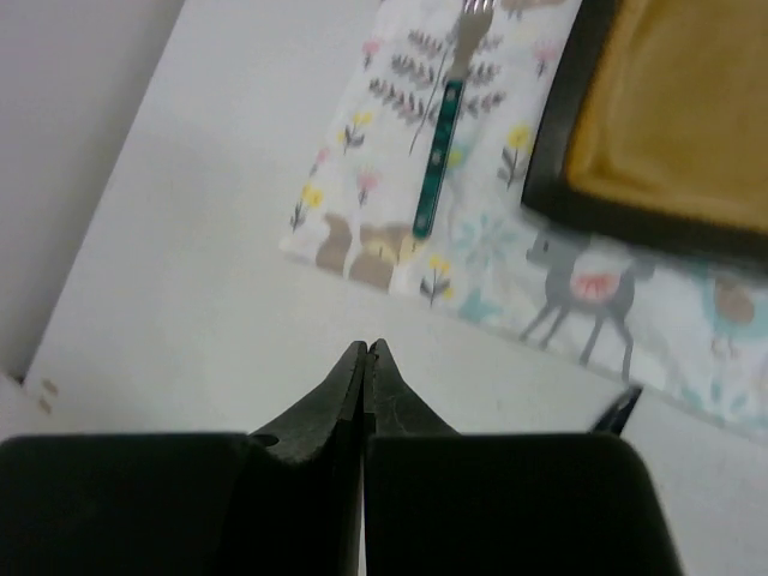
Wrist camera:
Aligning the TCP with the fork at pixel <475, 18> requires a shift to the right.
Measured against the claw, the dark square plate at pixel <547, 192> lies right.
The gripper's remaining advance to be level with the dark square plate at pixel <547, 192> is 5.5 inches.
